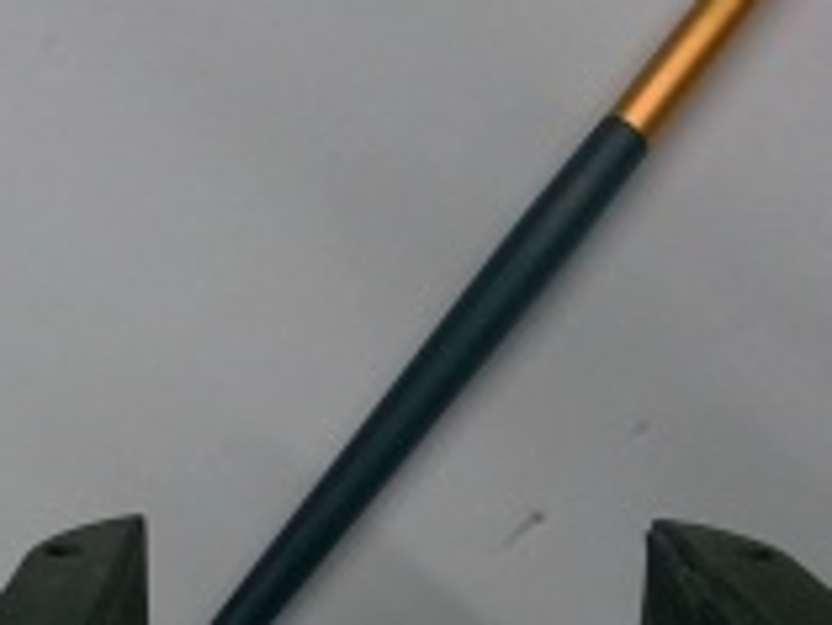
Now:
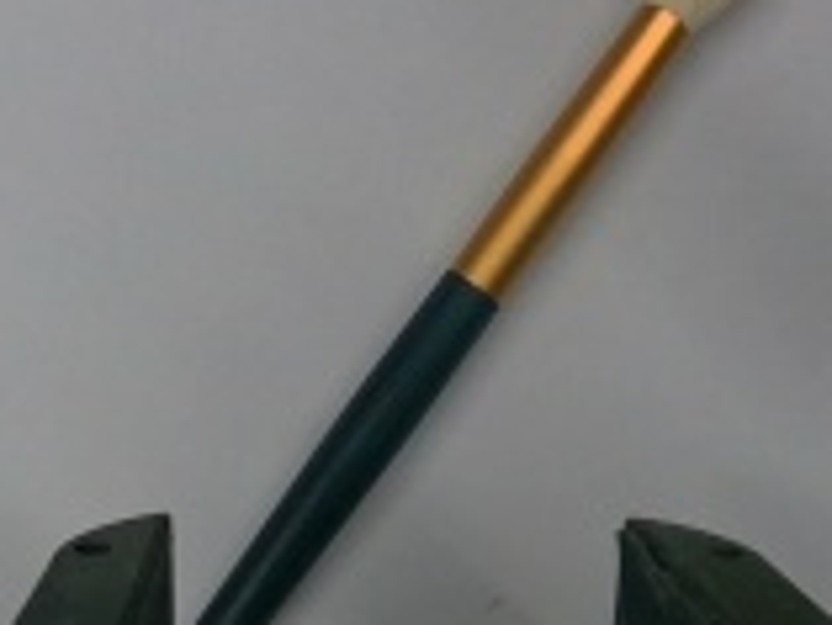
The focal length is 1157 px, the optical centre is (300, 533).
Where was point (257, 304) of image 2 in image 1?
[426, 166]
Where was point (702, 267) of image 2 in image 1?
[823, 140]
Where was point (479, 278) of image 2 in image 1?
[636, 117]
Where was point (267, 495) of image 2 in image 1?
[428, 329]
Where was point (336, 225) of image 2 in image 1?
[499, 103]
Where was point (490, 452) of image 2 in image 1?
[635, 295]
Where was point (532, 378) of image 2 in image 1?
[673, 231]
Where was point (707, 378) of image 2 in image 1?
out of view
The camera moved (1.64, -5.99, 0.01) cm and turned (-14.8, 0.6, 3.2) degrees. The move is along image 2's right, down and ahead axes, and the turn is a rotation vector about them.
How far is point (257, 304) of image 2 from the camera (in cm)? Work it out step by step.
Match in image 1: (426, 166)
Lens distortion: small
With the camera's turn undone = (426, 166) rotated by (14.8, -0.6, -3.2) degrees = (397, -208)
Shift in y = -208 - 304 = -512 px
Pixels from centre = -208 - 533 = -741 px
Depth = (focal length * move down - pixels from centre * move ahead) / shift = (1157 * (-5.99) - (-741) * 0.01) / (-512) = (-6930.43 - (-7.41)) / (-512) = -6923.02 / (-512) = 13.5 cm
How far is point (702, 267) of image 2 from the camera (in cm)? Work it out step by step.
Match in image 1: (823, 140)
Lens distortion: small
With the camera's turn undone = (823, 140) rotated by (14.8, -0.6, -3.2) degrees = (845, -266)
Shift in y = -266 - 267 = -533 px
Pixels from centre = -266 - 533 = -799 px
Depth = (focal length * move down - pixels from centre * move ahead) / shift = (1157 * (-5.99) - (-799) * 0.01) / (-533) = (-6930.43 - (-7.99)) / (-533) = -6922.44 / (-533) = 13.0 cm
